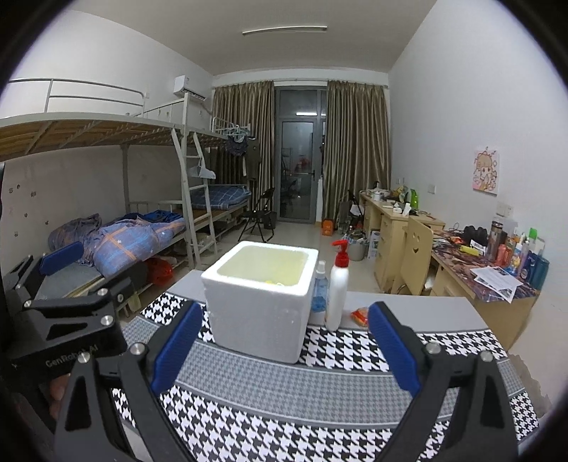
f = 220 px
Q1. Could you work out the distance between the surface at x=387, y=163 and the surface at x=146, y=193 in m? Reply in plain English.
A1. The surface at x=387, y=163 and the surface at x=146, y=193 are 3.84 m apart.

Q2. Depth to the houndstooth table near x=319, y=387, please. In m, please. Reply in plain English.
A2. In this image, the depth of the houndstooth table near x=319, y=387 is roughly 0.30 m.

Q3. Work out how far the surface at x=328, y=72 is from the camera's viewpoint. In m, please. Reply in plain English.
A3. The photo places the surface at x=328, y=72 at a depth of 3.02 m.

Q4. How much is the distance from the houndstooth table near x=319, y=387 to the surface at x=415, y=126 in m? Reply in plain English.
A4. As the crow flies, the houndstooth table near x=319, y=387 to the surface at x=415, y=126 is 3.03 m.

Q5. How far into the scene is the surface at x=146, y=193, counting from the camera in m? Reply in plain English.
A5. The estimated depth of the surface at x=146, y=193 from the camera is 2.45 m.

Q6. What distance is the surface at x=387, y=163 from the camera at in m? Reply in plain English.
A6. In camera coordinates, the surface at x=387, y=163 has a depth of 3.34 m.

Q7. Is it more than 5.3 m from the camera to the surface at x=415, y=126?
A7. No

